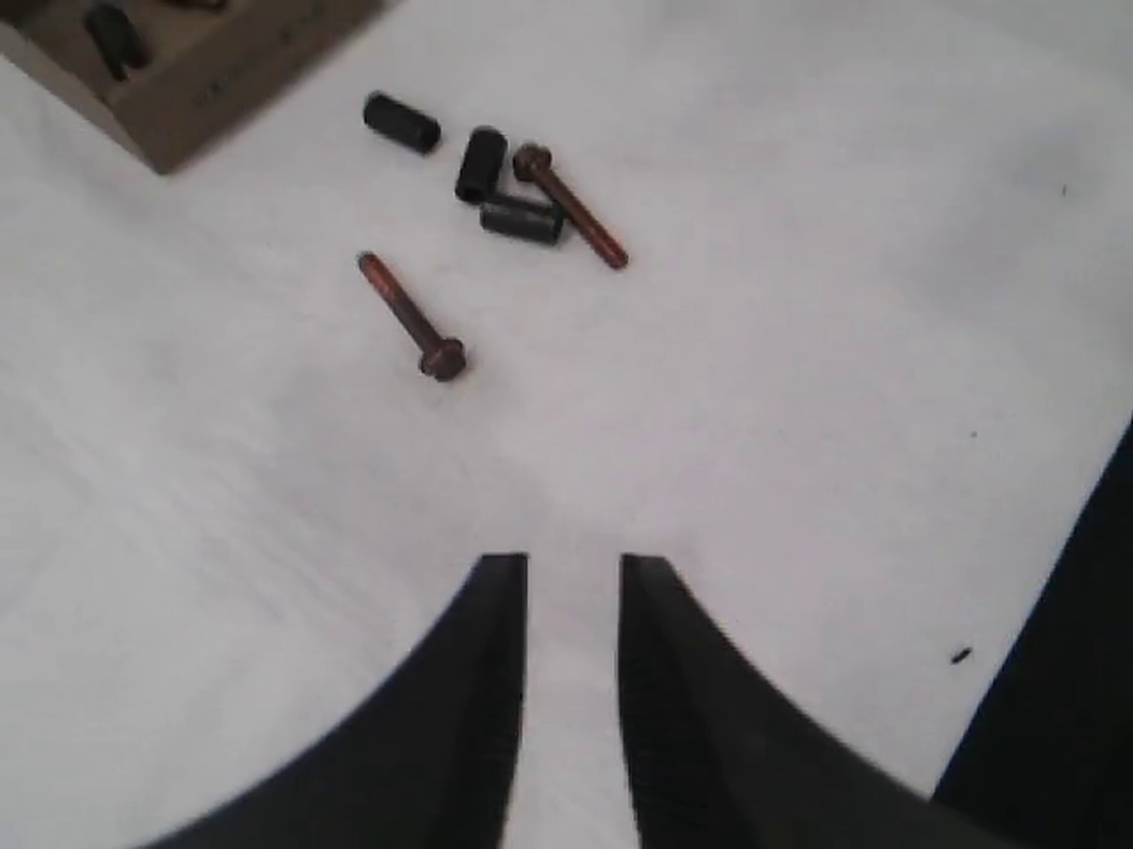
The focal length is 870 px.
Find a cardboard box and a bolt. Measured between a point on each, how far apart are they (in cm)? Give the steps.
Cardboard box: at (222, 62), depth ≈ 39.4 cm
Bolt: at (533, 158), depth ≈ 39.4 cm
Offset across the image ≈ 14.5 cm
Depth offset = 39.4 − 39.4 = 0.0 cm
Straight-line distance = √(offset across the image² + depth offset²) = √(14.5² + 0.0²) = 14.5 cm
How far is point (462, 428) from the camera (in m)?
0.352
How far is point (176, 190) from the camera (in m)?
0.409
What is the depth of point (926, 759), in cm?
29.4
